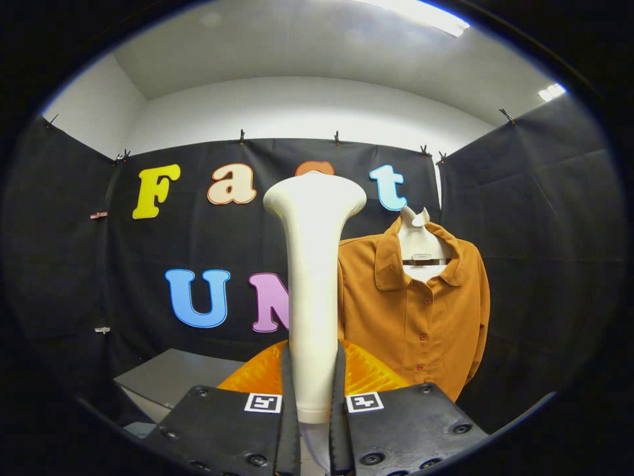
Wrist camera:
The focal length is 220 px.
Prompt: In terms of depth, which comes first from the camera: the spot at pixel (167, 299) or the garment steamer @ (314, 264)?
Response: The garment steamer @ (314, 264).

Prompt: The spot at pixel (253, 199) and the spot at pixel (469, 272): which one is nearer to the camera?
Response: The spot at pixel (469, 272).

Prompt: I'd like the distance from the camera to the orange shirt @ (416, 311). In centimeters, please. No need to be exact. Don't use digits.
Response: Thirty-eight centimetres.

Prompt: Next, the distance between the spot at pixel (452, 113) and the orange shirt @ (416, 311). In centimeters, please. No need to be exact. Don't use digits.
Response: Two hundred eleven centimetres.

